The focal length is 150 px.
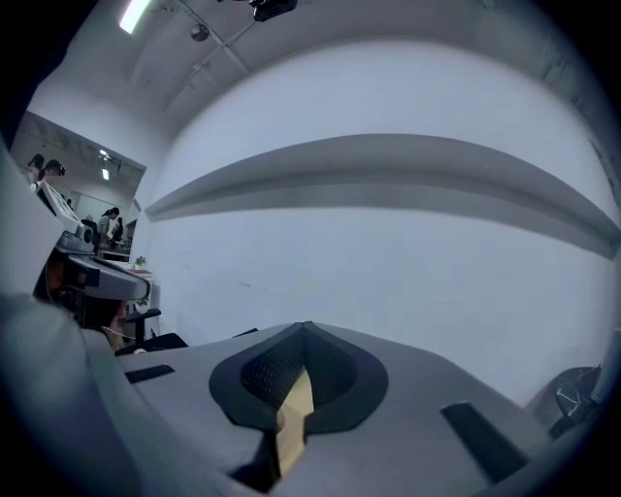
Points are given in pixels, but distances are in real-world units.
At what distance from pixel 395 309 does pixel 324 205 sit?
42.9cm

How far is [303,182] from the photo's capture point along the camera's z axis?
597 millimetres

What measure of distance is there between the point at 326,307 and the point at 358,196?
40.2 centimetres

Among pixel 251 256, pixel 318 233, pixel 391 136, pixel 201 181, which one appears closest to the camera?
pixel 391 136

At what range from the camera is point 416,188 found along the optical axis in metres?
0.427

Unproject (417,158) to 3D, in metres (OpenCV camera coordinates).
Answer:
(0.373, -0.311, 0.386)

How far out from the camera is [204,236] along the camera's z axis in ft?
2.590

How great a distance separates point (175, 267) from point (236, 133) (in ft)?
3.367

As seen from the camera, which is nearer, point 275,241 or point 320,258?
point 320,258

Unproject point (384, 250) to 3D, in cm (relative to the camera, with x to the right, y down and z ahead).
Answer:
(24.0, 0.4, 43.2)

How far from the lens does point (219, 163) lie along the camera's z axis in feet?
1.971

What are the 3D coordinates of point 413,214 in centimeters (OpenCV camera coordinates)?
(34.9, -11.8, 41.9)

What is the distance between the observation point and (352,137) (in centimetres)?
37.3

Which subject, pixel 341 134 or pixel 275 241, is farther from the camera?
pixel 275 241

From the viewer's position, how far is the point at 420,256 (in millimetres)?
388

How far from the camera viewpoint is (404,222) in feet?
1.398

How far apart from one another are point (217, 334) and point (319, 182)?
34.28 inches

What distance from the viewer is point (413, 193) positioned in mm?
429

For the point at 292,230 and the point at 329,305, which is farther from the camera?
the point at 292,230

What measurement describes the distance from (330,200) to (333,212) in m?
0.051

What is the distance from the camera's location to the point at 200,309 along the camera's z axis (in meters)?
0.694

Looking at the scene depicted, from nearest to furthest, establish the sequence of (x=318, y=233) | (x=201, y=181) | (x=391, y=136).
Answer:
(x=391, y=136) < (x=318, y=233) < (x=201, y=181)

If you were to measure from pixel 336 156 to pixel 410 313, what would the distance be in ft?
1.881
